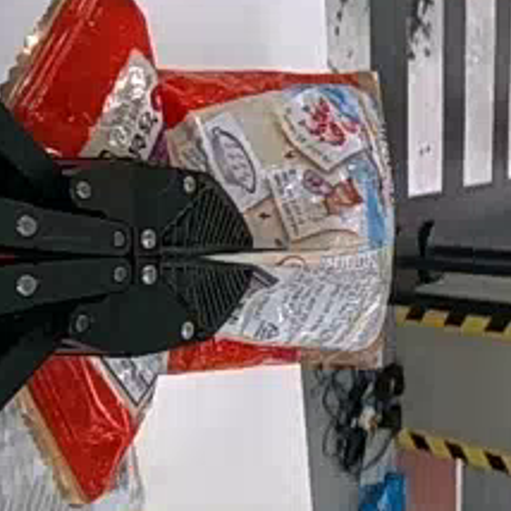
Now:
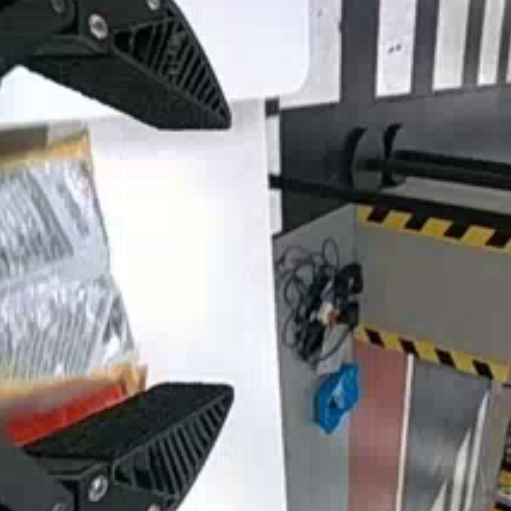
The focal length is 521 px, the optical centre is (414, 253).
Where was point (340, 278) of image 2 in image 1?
[381, 379]
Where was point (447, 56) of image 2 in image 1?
[476, 153]
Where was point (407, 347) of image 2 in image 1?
[454, 452]
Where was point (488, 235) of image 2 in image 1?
out of view
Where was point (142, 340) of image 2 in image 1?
[157, 480]
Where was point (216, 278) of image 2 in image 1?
[239, 403]
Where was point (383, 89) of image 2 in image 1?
[414, 189]
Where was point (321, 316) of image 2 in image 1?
[362, 421]
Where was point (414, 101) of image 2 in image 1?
[446, 198]
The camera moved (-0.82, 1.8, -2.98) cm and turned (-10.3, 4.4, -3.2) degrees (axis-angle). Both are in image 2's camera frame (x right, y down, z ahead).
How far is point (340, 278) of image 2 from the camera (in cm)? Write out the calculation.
In image 1: (381, 379)
Lens distortion: small
With the camera's turn undone = (381, 379) rotated by (10.3, -4.4, 3.2) degrees = (338, 281)
Shift in y = 281 − 278 = 3 px, too small to triangulate
Depth by eye ≈ 230.8 cm
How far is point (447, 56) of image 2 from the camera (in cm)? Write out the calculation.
In image 1: (476, 153)
Lens distortion: small
With the camera's turn undone = (476, 153) rotated by (10.3, -4.4, 3.2) degrees = (446, 55)
Shift in x = 446 − 447 = -1 px, too small to triangulate
Depth by eye ≈ 313.6 cm
